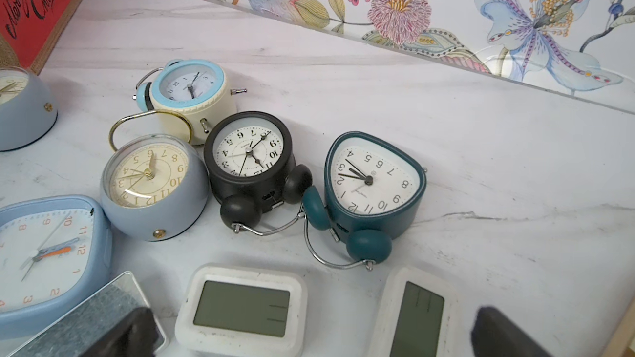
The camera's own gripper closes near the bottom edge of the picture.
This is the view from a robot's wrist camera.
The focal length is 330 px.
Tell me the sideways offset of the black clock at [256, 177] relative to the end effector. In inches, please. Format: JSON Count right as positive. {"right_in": -2}
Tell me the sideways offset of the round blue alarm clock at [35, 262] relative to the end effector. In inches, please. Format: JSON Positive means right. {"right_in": -8}
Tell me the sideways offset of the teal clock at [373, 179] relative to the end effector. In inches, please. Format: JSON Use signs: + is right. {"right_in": 2}
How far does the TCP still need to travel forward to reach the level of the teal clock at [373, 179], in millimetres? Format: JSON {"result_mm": 171}
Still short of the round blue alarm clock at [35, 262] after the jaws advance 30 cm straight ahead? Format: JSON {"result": false}
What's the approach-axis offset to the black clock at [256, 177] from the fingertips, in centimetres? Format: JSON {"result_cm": 18}
